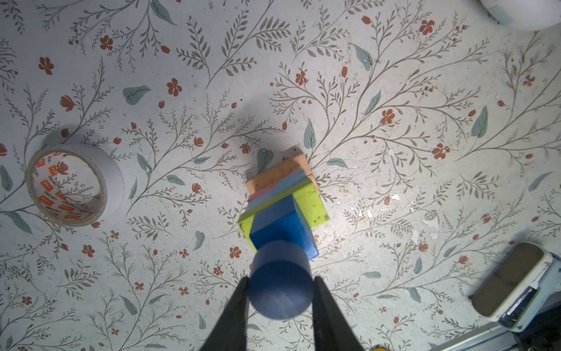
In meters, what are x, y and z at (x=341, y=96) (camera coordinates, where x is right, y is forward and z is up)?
(0.069, 0.222, 0.083)

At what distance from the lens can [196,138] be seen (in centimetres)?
23.3

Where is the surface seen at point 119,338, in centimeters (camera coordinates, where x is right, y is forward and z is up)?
(-24.2, 29.3, -22.7)

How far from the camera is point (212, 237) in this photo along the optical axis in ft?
0.848

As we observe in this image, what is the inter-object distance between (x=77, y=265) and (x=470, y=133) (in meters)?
0.524

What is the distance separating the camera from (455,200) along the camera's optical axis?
0.243 meters

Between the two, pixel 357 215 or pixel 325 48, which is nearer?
pixel 325 48

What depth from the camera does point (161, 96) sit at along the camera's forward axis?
0.224 m

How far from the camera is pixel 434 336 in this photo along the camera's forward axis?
0.285m

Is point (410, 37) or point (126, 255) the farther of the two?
point (126, 255)

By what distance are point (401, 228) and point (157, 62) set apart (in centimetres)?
34.4

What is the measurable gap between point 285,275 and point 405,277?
260 millimetres

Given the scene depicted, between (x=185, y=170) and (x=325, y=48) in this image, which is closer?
(x=325, y=48)

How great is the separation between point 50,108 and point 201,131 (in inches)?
6.90

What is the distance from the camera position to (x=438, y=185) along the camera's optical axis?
0.788ft

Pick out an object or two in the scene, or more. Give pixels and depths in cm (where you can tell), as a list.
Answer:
- lime-green bar (313, 203): 13.8 cm
- pink bar (260, 192)
- dark-blue cylinder (280, 273): 8.7 cm
- dark-blue cube (282, 231): 11.0 cm
- tape roll (69, 185): 24.7 cm

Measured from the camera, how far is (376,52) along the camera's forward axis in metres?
0.212

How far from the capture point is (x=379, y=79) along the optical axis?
217 mm
